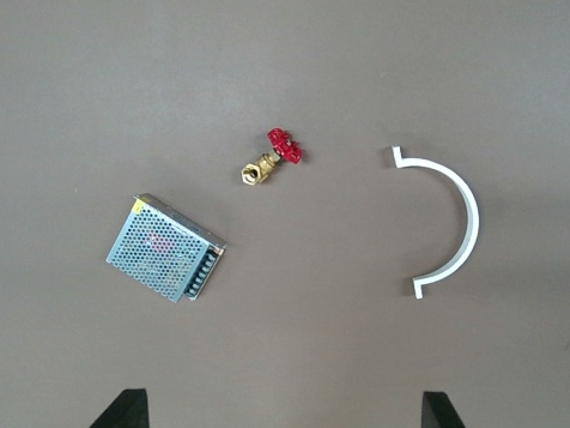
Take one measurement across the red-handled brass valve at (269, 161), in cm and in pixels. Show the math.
Actual size ≈ 7.8 cm
Edges: (247, 184), (292, 139)
Size in pixels = sqrt((292 - 247)^2 + (184 - 139)^2) = 64 px
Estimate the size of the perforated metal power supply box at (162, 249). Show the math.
Actual size ≈ 12.6 cm
Edges: (124, 226), (208, 276)
Size in pixels = sqrt((208 - 124)^2 + (276 - 226)^2) = 98 px
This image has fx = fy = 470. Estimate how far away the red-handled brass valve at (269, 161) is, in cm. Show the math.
Distance from the camera = focal length * actual size / size in pixels = 470 * 7.8 / 64 = 57.3 cm
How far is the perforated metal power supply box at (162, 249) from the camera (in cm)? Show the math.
Distance from the camera = focal length * actual size / size in pixels = 470 * 12.6 / 98 = 60.4 cm
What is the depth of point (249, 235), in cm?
63.0
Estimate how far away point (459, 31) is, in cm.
55.4
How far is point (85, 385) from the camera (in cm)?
70.0
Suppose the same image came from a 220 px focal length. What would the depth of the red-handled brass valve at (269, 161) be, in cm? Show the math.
Distance from the camera = focal length * actual size / size in pixels = 220 * 7.8 / 64 = 26.8 cm
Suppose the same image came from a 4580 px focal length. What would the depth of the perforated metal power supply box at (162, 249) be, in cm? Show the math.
Distance from the camera = focal length * actual size / size in pixels = 4580 * 12.6 / 98 = 588.9 cm
